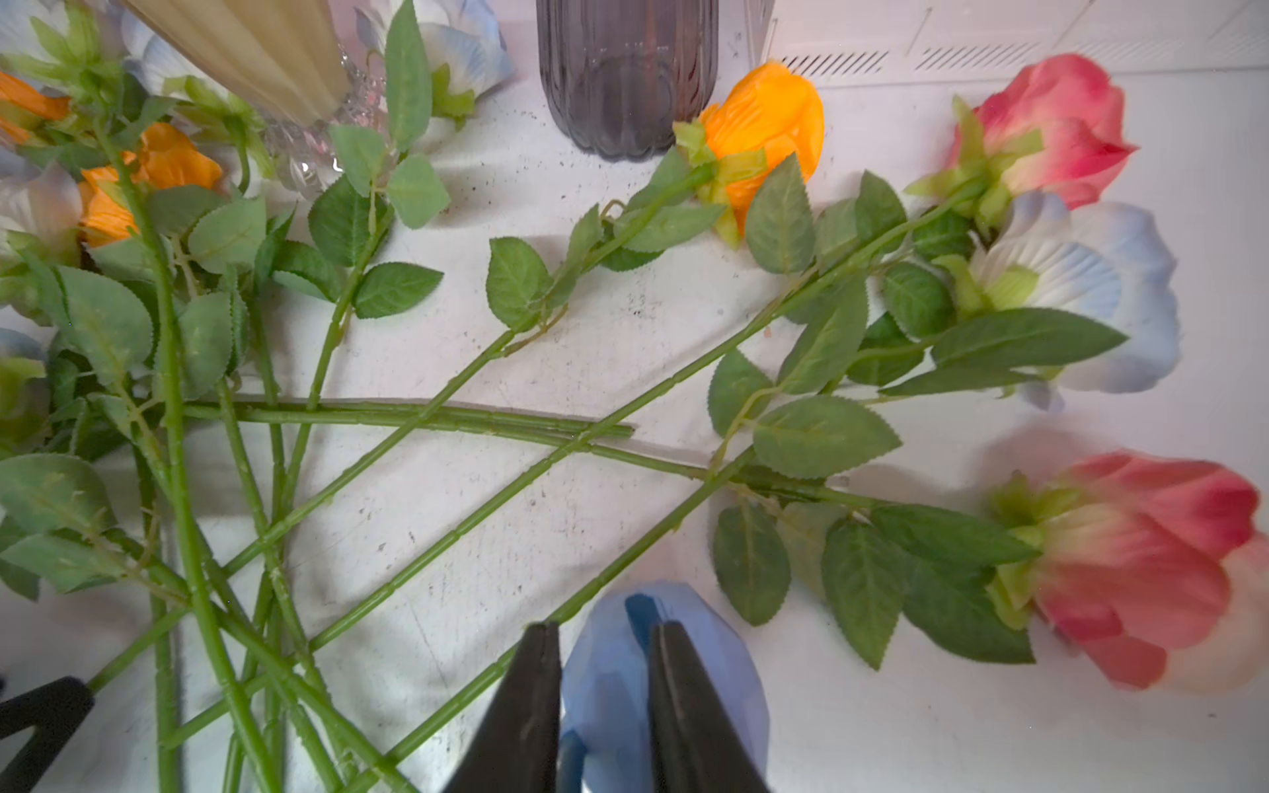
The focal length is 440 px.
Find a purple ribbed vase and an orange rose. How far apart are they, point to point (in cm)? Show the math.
Purple ribbed vase: pixel (626, 75), depth ≈ 22.7 cm
Orange rose: pixel (769, 130), depth ≈ 21.8 cm
Gap across the image ≈ 7.7 cm
Depth gap = 22.7 - 21.8 = 0.9 cm
Distance = sqrt(gap across the image^2 + depth gap^2) = sqrt(7.7^2 + 0.9^2) = 7.8 cm
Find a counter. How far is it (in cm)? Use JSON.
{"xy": [893, 741], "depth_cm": 18.1}
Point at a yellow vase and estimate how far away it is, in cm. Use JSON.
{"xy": [260, 47], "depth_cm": 21.0}
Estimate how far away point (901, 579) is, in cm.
19.1
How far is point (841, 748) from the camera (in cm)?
18.2
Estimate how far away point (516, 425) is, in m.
0.226
